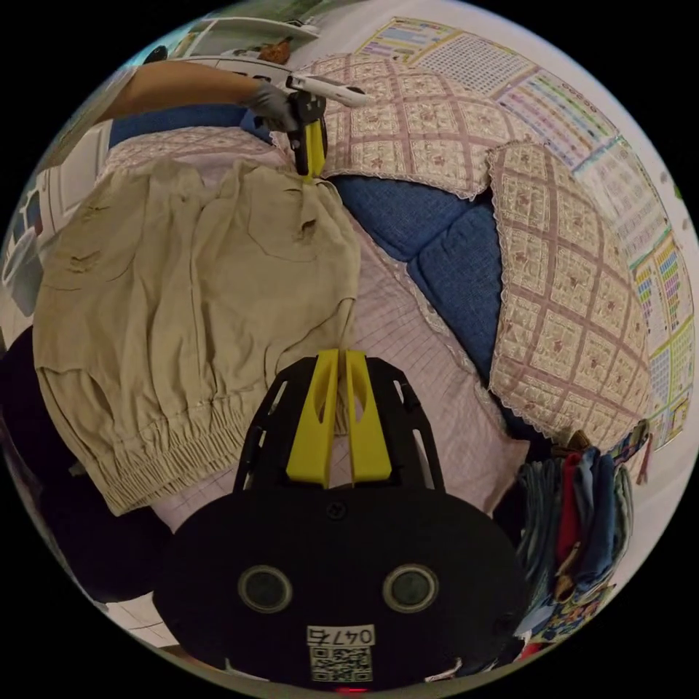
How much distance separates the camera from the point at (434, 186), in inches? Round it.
15 inches
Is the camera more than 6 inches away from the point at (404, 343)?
Yep
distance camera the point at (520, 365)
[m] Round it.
0.40 metres
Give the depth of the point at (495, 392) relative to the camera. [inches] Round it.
19 inches
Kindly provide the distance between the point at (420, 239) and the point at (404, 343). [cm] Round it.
32 centimetres
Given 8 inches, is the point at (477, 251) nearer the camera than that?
Nope
